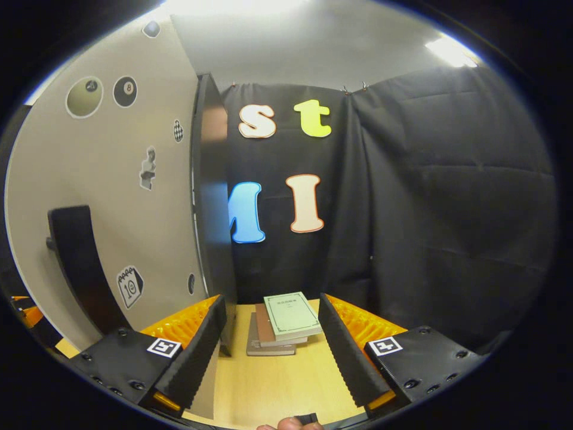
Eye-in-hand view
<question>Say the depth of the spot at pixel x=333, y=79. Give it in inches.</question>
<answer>38.7</answer>
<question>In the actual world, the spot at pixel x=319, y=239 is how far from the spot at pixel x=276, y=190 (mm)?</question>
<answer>351</answer>
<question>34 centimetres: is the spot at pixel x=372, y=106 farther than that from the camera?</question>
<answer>yep</answer>
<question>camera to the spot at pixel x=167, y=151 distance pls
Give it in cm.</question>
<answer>23.6</answer>
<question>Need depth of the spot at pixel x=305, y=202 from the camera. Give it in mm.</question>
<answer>925</answer>
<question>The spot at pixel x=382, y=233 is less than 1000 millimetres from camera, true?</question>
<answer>yep</answer>
